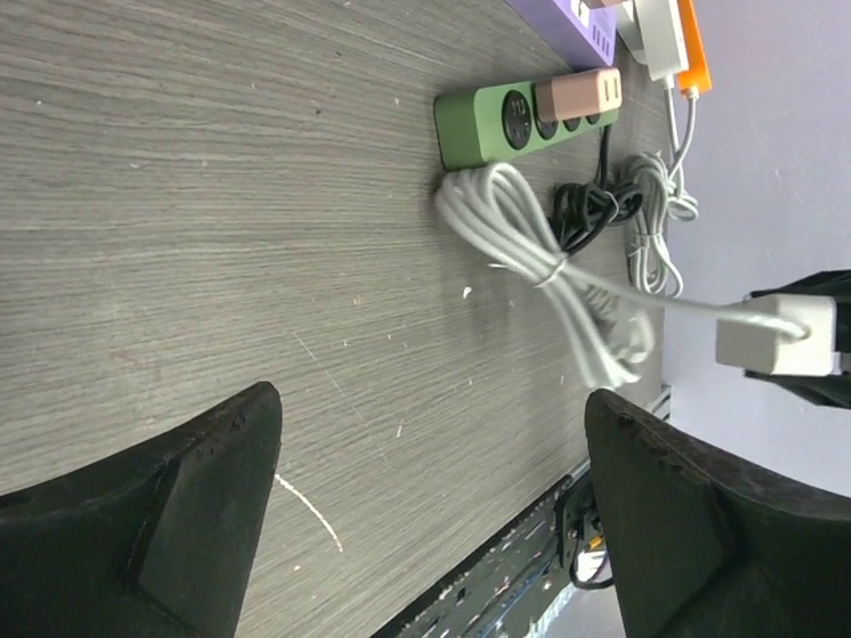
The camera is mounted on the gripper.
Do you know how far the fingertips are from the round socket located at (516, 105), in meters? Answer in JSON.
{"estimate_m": 0.267}
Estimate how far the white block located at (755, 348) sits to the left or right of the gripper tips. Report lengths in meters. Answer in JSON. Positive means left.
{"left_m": -0.197}
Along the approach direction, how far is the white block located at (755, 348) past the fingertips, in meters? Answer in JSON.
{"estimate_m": 0.131}
